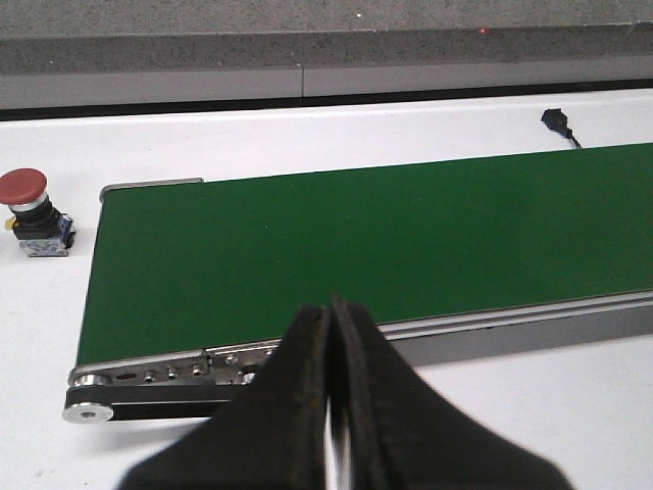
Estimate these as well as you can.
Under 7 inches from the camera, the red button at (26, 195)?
No.
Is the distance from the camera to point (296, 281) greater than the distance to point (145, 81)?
No.
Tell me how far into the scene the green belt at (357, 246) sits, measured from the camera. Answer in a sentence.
The camera sees the green belt at (357, 246) at a depth of 14.6 inches.
